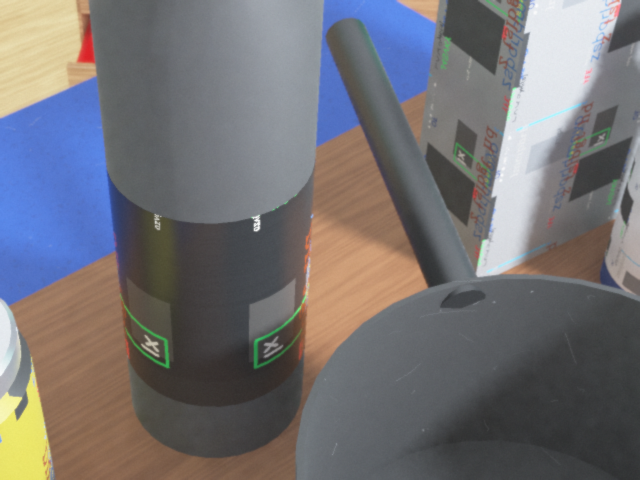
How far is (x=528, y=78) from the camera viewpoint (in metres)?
0.548

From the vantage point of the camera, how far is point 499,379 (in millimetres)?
526

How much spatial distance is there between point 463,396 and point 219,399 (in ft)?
0.379

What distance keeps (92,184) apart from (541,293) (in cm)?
32.0

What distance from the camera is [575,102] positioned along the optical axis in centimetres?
58.5

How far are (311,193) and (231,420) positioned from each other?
0.406ft

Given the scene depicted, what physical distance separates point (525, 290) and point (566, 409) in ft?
0.260

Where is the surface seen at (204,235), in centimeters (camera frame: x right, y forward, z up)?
(-4.6, 44.4, 0.2)

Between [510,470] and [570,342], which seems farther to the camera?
[510,470]

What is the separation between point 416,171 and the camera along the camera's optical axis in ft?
1.690

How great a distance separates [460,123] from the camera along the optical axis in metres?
0.594

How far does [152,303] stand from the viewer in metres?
0.481

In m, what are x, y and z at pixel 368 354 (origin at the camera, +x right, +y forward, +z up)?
(0.020, 0.471, -0.048)

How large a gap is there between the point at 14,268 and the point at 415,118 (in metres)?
0.283

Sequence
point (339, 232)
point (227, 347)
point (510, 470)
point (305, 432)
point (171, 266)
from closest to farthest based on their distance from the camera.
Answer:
point (305, 432), point (171, 266), point (227, 347), point (510, 470), point (339, 232)

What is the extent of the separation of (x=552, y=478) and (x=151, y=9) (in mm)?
302

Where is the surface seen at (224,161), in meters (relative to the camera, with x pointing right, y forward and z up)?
(-0.036, 0.420, 0.029)

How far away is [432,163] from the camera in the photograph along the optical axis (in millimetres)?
631

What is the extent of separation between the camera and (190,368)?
1.644 ft

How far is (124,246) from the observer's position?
0.473m

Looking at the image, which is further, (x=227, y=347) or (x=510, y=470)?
(x=510, y=470)

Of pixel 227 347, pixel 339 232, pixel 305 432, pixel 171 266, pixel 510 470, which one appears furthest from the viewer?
pixel 339 232
